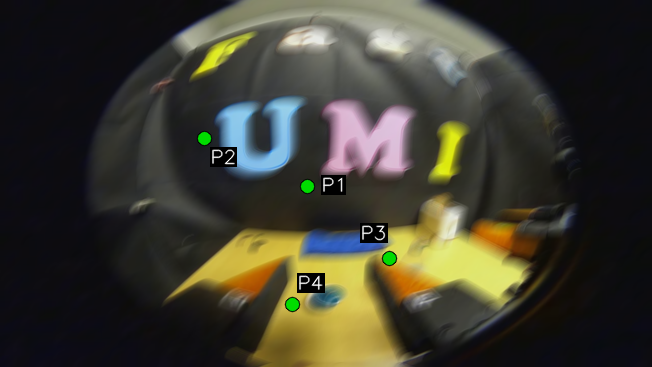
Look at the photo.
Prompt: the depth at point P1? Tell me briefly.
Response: Roughly 0.632 m.

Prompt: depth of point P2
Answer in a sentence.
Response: Point P2 sits about 0.523 m away.

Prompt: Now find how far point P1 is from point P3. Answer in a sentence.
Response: It comes to 0.445 m.

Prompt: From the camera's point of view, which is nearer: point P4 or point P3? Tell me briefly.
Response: Should be point P4.

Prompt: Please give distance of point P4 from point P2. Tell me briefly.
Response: About 0.759 m.

